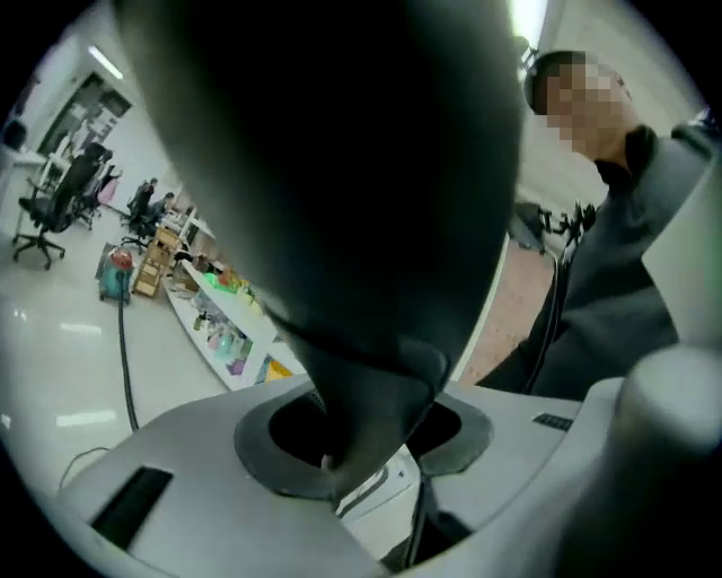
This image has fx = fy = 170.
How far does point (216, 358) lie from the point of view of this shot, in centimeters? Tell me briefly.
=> The camera is separated from point (216, 358) by 107.6 cm.
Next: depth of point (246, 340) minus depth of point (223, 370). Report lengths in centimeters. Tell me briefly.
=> Relative to point (223, 370), point (246, 340) is further back by 26.1 cm.
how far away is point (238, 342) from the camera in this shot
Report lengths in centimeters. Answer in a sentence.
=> Relative to the camera, point (238, 342) sits at a depth of 127.3 cm.
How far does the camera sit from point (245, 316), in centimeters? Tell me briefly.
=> The picture puts point (245, 316) at a depth of 115.7 cm.
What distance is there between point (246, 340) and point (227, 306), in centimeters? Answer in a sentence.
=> The segment joining point (246, 340) and point (227, 306) has a length of 35.2 cm.
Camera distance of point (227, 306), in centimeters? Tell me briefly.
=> The scene depth at point (227, 306) is 113.5 cm.
